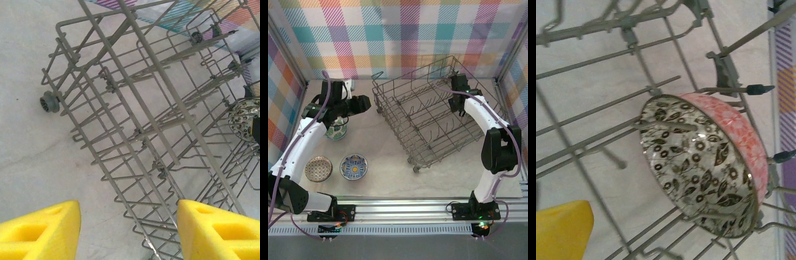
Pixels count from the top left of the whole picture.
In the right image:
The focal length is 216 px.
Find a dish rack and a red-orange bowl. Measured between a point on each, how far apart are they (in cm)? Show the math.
Dish rack: at (723, 64), depth ≈ 19.8 cm
Red-orange bowl: at (704, 162), depth ≈ 21.0 cm
Gap across the image ≈ 9.4 cm
Depth gap = 21.0 − 19.8 = 1.2 cm
Distance = √(gap across the image² + depth gap²) = √(9.4² + 1.2²) = 9.5 cm
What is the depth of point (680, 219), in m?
0.201
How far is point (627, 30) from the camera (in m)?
0.194
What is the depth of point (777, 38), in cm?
43.0
